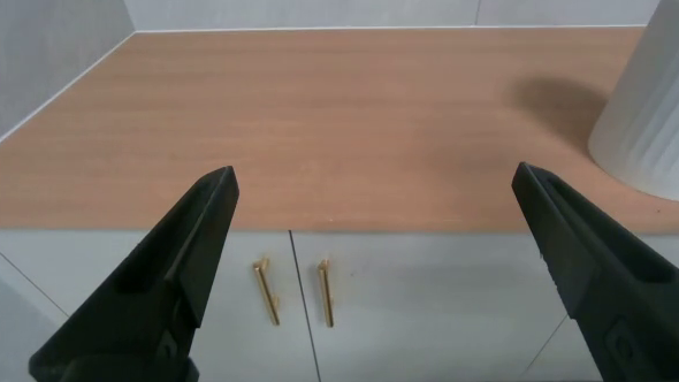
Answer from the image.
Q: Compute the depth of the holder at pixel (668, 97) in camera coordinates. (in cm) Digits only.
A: 36.1
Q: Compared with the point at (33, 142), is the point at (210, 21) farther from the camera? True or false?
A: true
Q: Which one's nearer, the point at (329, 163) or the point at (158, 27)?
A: point at (329, 163)
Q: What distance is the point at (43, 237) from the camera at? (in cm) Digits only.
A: 43.9
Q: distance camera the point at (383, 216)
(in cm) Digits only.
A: 40.7
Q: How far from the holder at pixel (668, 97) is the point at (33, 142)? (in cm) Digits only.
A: 78.7
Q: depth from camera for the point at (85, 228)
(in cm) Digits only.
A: 41.8
